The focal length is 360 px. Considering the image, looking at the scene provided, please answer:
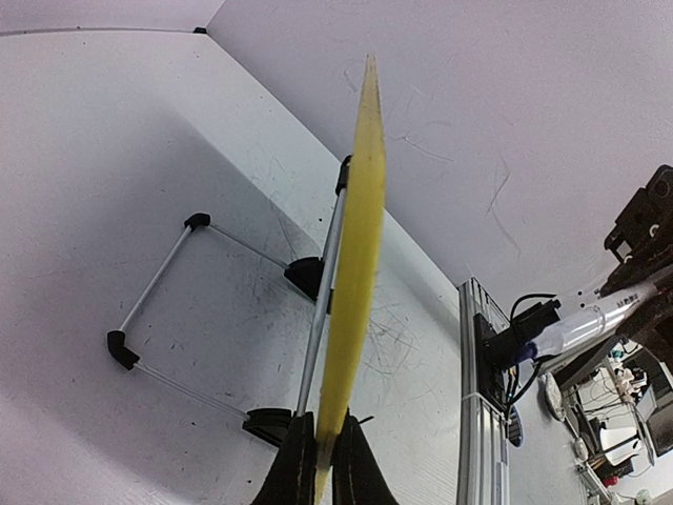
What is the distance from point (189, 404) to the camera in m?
0.201

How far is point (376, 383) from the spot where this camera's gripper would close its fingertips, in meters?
0.267

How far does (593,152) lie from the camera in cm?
51.0

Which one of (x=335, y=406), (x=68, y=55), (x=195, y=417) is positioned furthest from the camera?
(x=68, y=55)

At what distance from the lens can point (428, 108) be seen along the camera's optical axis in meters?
0.574

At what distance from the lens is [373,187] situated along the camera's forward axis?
57 millimetres

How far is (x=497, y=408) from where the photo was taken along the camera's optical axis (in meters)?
0.458

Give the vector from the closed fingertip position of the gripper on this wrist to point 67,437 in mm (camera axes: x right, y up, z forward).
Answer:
(-137, -49, 42)

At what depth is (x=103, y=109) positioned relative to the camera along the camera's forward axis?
0.291 metres

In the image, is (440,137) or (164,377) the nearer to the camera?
(164,377)

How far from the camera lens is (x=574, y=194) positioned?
55.2 centimetres

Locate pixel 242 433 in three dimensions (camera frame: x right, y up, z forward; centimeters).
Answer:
(-5.7, -12.6, 21.3)

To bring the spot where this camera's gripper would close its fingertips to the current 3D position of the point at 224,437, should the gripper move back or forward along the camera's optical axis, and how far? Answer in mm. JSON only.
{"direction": "forward", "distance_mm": 109}

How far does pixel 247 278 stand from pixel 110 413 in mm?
168

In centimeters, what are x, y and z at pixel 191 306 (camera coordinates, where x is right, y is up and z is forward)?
(-10.0, -4.5, 24.8)

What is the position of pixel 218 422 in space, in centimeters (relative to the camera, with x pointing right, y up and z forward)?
(-7.1, -11.5, 20.7)

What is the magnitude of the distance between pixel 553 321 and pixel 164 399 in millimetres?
494

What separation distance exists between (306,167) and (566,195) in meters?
0.475

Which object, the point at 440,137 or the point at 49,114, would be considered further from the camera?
the point at 440,137

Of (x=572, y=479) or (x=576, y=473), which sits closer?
(x=572, y=479)

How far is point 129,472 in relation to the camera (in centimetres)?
14.8

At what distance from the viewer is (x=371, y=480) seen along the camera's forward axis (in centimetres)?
6.1

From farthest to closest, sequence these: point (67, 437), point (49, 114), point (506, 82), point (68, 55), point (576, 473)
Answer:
point (576, 473)
point (506, 82)
point (68, 55)
point (49, 114)
point (67, 437)

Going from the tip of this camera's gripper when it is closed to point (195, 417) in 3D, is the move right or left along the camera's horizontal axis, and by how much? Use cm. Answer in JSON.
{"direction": "left", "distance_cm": 8.4}

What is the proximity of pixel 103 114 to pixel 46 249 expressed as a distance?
0.558 feet

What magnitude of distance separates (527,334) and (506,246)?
0.694 ft

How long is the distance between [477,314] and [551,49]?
0.493m
